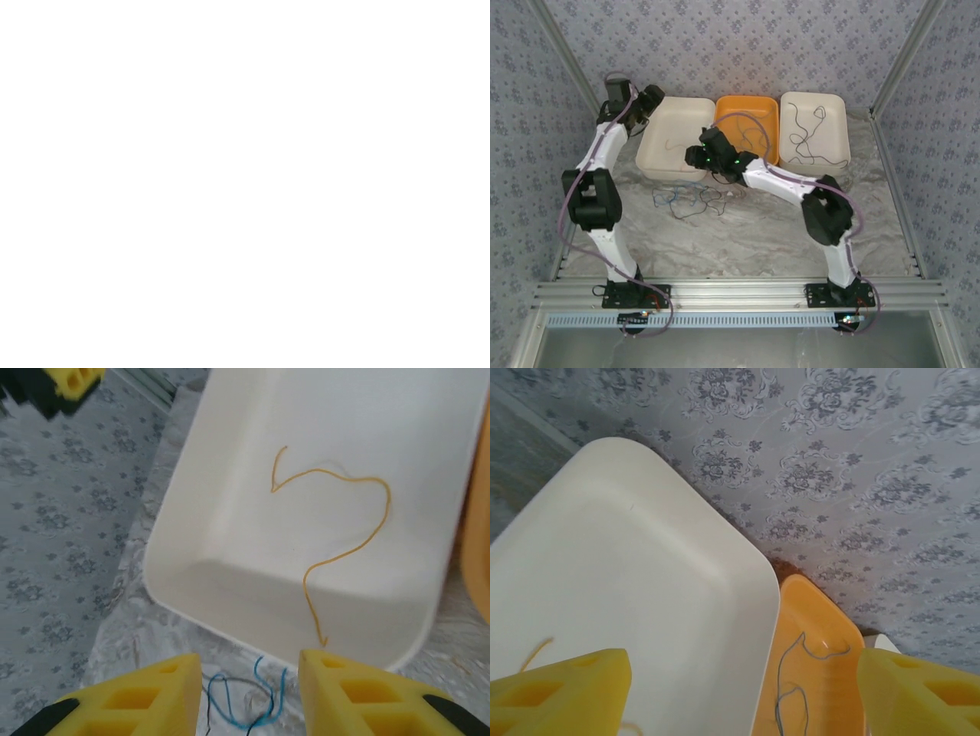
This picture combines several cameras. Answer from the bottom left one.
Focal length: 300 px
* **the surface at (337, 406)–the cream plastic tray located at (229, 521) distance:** 7 in
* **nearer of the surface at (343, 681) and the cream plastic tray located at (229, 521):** the surface at (343, 681)
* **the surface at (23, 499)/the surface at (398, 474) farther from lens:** the surface at (23, 499)
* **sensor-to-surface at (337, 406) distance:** 12 in
